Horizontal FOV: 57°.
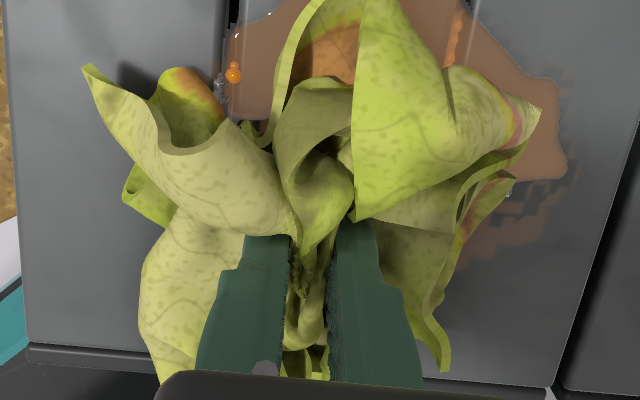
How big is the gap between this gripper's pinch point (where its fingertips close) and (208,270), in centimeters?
3.0

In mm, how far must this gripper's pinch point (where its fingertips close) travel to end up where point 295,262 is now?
20

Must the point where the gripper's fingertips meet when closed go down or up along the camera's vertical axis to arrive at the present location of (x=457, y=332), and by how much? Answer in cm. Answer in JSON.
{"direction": "down", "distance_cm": 3.2}

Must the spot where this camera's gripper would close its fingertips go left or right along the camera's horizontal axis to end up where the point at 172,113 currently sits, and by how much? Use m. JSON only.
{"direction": "left", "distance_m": 0.036}

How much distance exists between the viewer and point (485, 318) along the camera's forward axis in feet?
0.632

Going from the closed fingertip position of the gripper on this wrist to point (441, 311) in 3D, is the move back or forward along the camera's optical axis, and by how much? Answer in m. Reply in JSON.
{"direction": "forward", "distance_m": 0.023}

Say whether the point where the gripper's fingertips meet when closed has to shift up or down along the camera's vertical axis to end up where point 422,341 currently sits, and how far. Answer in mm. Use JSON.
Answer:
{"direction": "down", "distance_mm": 36}

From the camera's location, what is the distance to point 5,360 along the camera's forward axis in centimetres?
59.5

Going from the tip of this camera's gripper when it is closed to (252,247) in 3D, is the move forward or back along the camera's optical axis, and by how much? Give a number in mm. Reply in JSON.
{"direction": "back", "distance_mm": 27}

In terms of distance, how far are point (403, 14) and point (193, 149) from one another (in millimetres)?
61

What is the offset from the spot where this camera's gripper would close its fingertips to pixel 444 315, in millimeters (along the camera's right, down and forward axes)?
(43, 26, 24)

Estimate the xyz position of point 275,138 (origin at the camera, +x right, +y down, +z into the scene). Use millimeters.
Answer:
(-11, -15, 142)

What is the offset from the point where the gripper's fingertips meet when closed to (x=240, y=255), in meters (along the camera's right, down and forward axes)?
(-0.020, 0.005, 0.002)

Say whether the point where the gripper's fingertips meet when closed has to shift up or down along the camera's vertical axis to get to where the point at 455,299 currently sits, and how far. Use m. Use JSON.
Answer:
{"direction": "down", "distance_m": 0.021}

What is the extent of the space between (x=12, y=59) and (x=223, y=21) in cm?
5.8

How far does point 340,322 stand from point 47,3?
11.2 cm

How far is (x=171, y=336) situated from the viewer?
0.169m

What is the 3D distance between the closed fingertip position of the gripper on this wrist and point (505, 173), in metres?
0.059

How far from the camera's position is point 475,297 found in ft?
0.622

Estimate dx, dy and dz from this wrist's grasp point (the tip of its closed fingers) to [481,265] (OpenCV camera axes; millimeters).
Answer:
(53, 9, 17)
